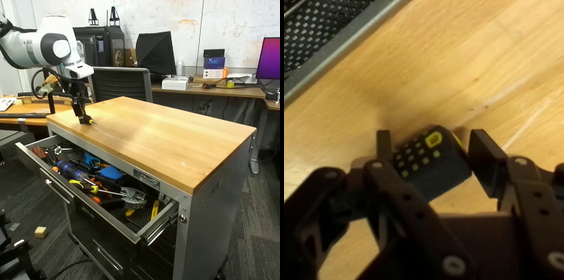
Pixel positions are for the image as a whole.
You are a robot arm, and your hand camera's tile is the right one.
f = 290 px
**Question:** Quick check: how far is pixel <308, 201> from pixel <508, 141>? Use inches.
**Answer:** 5.7

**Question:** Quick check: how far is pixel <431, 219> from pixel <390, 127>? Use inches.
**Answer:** 4.0

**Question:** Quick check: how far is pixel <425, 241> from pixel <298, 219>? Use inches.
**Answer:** 1.6

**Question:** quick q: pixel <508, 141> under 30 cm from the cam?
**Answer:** Yes

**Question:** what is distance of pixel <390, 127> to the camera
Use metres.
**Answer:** 0.178

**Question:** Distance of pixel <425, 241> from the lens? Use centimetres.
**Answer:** 7.4

